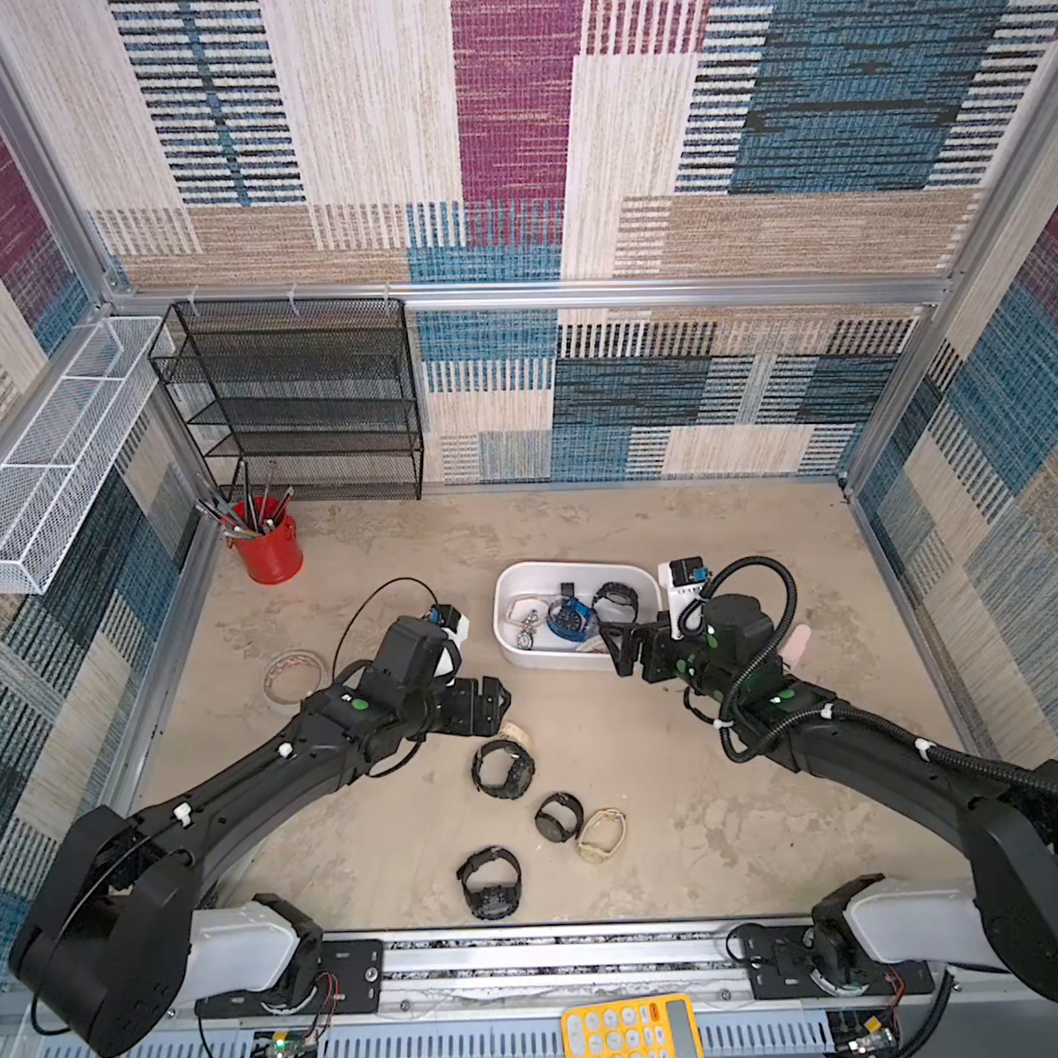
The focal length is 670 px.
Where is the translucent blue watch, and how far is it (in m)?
(575, 620), 1.037 m
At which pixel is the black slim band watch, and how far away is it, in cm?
(560, 817), 86.4 cm
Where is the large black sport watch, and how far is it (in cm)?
(520, 778), 85.6 cm
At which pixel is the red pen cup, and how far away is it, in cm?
(270, 545), 106.1 cm
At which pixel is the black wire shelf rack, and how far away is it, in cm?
(344, 414), 115.1 cm
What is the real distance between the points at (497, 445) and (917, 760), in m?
0.833
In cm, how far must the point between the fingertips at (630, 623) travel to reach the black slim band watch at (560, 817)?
26.5
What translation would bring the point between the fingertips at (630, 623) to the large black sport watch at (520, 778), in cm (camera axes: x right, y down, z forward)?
-14.6, 19.5, -2.5
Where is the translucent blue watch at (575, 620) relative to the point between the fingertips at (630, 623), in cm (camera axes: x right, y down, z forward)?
-5.7, 1.2, 15.6
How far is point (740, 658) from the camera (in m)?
0.674
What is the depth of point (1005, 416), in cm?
88.7
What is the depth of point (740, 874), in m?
0.823
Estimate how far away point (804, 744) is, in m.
0.610
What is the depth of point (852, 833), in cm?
84.8
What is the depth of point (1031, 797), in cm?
47.3
